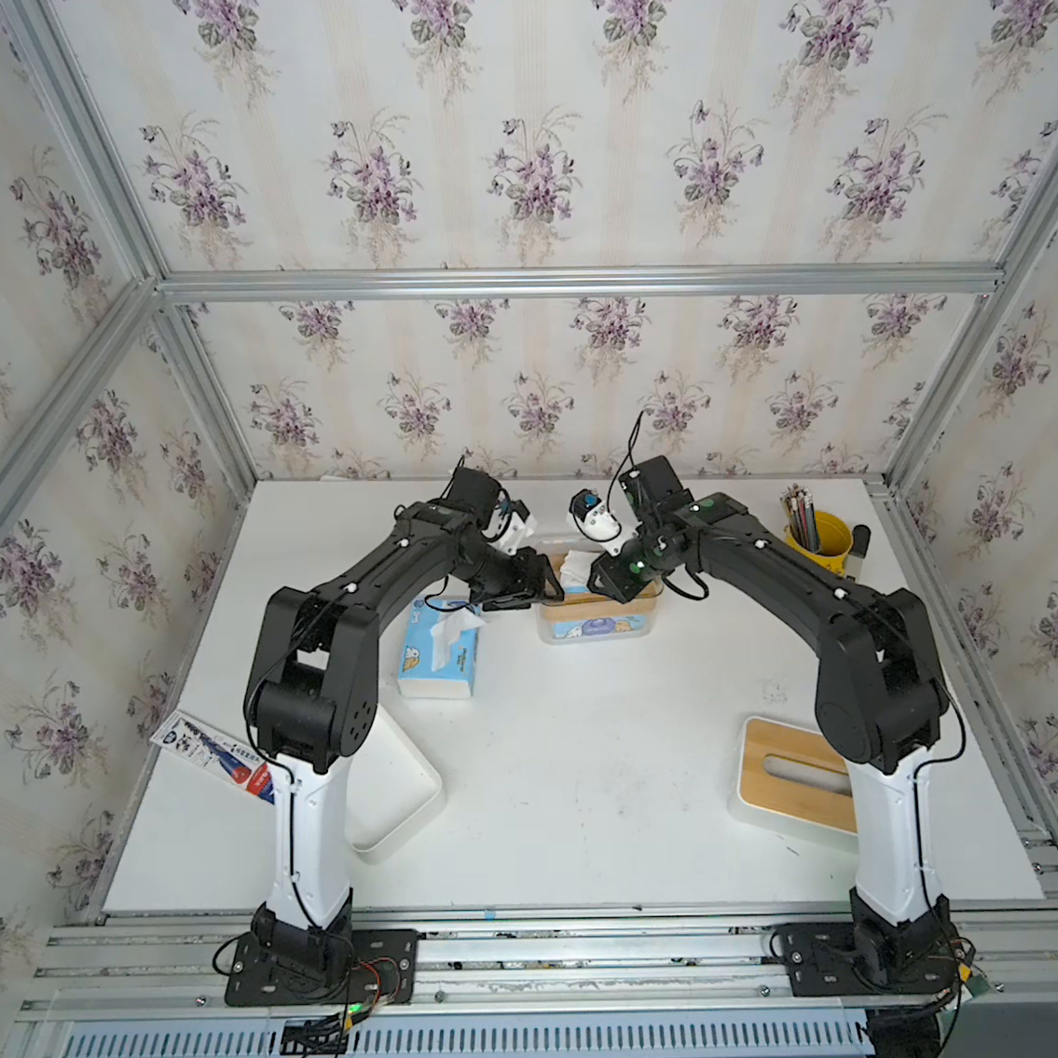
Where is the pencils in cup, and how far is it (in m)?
(798, 506), 0.970 m
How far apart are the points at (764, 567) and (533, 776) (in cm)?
44.4
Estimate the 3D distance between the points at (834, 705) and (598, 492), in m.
0.40
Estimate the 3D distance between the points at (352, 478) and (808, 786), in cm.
90.5
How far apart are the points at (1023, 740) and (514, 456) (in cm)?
89.9
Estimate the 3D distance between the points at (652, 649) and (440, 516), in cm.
42.6
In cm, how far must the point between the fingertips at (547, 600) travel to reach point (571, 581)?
5.8
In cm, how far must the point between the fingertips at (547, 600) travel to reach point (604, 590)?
8.9
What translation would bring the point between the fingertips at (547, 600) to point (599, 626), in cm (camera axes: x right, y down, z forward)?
7.6, 4.1, 3.1
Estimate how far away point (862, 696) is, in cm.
53.9
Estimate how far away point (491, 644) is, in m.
1.03
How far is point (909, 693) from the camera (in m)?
0.56
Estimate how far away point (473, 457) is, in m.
1.24
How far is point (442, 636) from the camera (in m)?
0.93
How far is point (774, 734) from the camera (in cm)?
86.8
